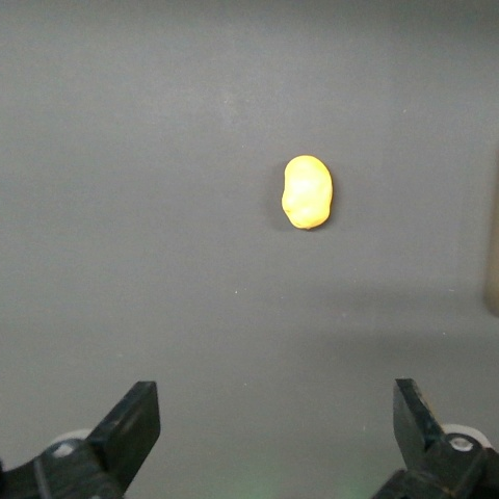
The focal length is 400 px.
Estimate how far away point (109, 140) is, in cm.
55.5
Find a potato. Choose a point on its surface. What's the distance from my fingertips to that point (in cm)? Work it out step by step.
Where the fingertips would meet: at (277, 406), depth ~ 16.4 cm
Potato: at (307, 192), depth ~ 51.3 cm
Forward = object depth - fingertip depth = 51.3 - 16.4 = 34.9 cm
Right of the fingertips ~ 1.6 cm
Down from the fingertips ~ -14.0 cm
Distance = sqrt(forward**2 + right**2 + down**2) = sqrt(34.9**2 + 1.6**2 + (-14.0)**2) = 37.6 cm
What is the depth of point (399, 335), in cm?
59.4
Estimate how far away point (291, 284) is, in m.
0.585
